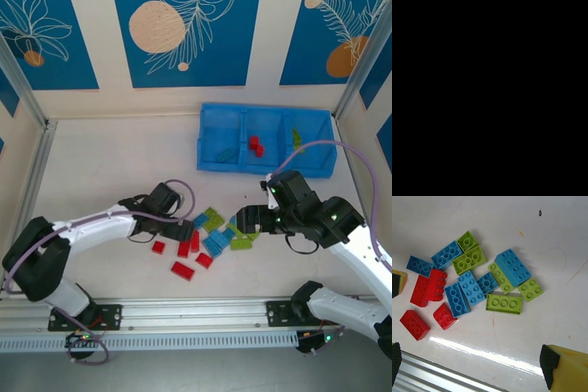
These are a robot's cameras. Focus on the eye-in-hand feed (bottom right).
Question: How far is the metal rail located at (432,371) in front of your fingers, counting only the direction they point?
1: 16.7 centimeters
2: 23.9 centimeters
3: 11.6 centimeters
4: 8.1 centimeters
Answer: 1

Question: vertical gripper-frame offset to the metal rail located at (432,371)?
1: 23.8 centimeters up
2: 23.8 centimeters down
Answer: 2

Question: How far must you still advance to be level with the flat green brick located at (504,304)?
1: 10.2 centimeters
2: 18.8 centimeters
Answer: 2

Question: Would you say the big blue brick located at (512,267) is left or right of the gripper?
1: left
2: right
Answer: 2

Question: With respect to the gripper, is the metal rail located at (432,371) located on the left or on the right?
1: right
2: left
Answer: 2

